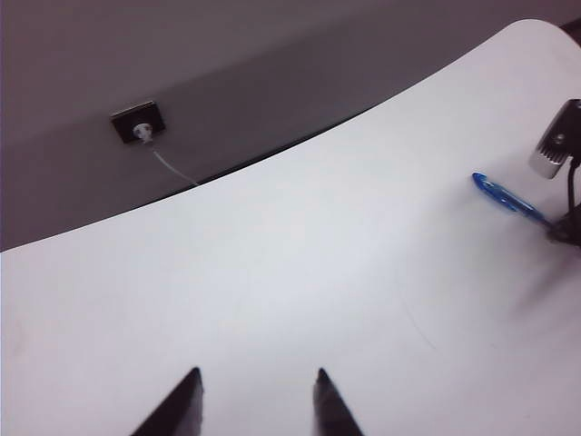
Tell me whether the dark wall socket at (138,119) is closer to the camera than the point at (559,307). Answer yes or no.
no

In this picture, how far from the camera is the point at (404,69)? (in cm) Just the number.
107.8

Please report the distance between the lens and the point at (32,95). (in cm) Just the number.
63.4

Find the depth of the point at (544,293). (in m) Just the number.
0.380

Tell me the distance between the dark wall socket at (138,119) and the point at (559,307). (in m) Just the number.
0.720

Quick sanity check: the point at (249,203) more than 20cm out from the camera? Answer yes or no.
yes

